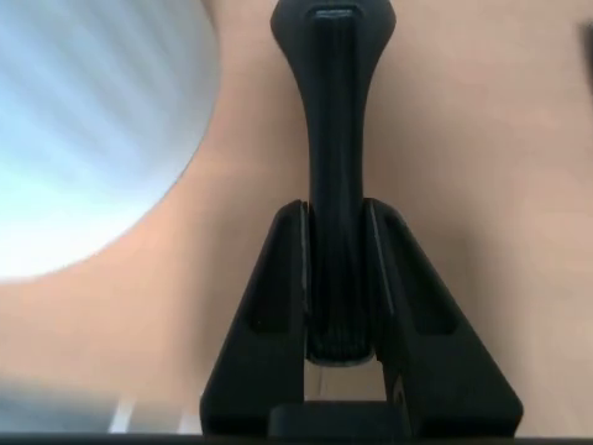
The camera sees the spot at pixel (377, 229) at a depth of 4 in.
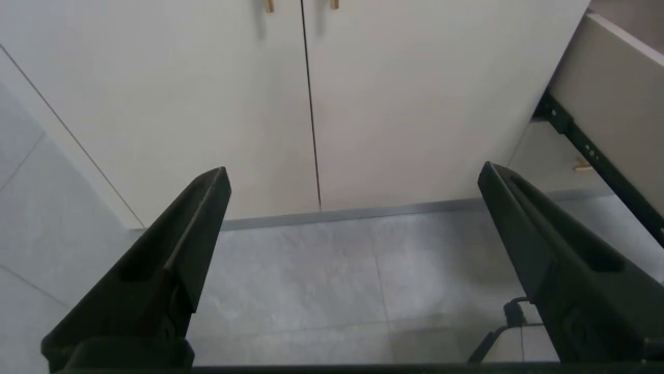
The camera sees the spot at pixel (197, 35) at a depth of 18 in.
